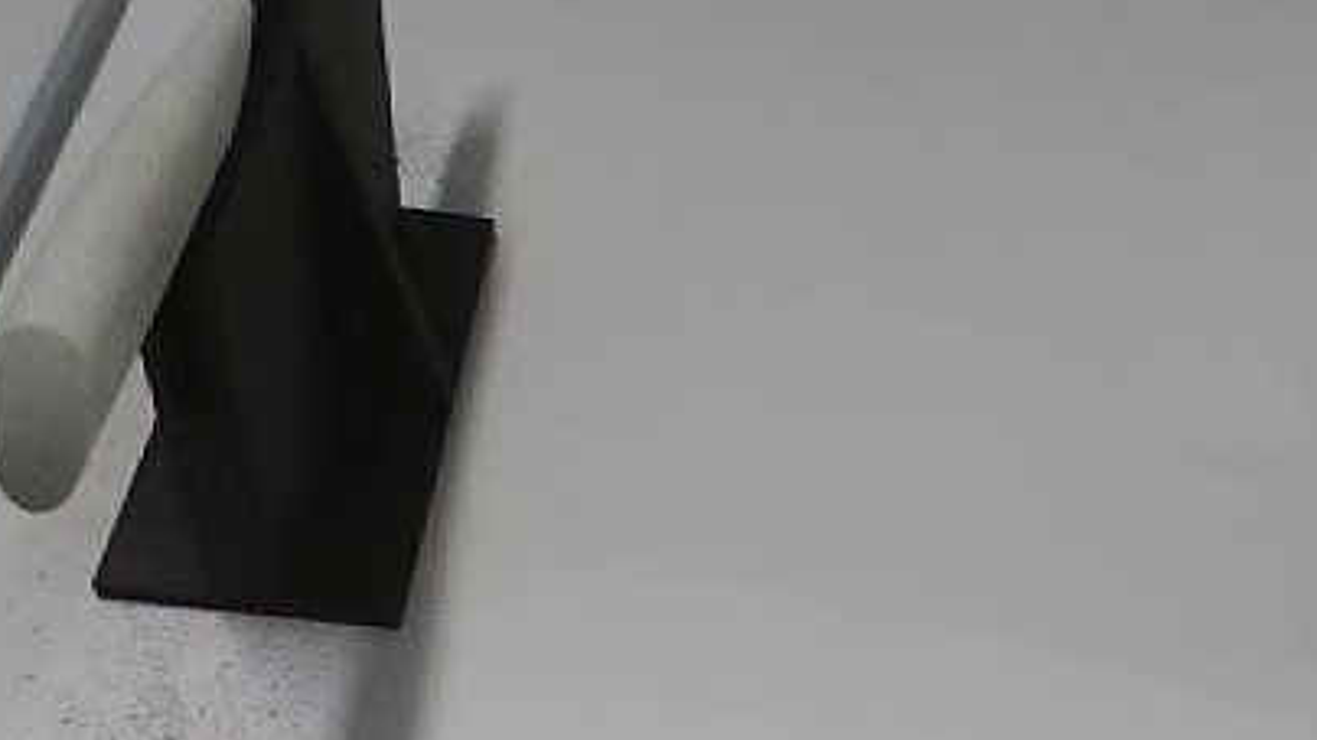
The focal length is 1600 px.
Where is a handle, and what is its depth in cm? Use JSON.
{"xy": [76, 321], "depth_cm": 25.9}
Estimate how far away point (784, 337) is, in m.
0.48
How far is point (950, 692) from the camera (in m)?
0.41
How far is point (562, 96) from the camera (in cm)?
53.8
